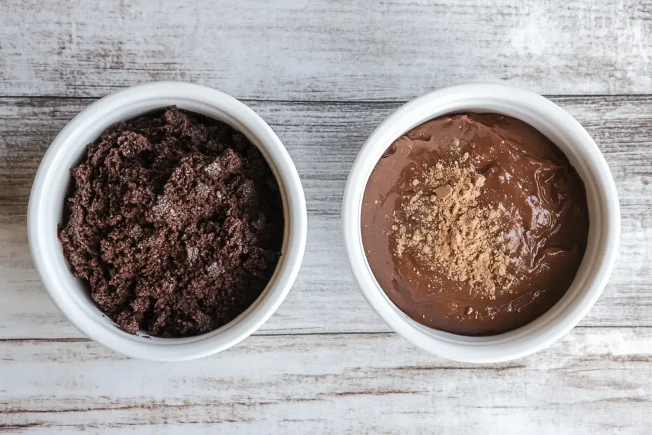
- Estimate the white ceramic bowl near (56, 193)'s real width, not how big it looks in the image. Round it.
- 0.09 meters.
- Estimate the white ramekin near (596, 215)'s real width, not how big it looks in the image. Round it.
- 0.09 meters.
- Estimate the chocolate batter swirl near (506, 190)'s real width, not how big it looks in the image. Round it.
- 0.08 meters.
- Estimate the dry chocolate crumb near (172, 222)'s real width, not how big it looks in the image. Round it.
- 0.08 meters.
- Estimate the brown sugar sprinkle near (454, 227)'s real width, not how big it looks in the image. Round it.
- 0.04 meters.
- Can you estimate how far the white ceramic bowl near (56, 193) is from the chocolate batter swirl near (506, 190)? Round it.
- 0.15 meters.
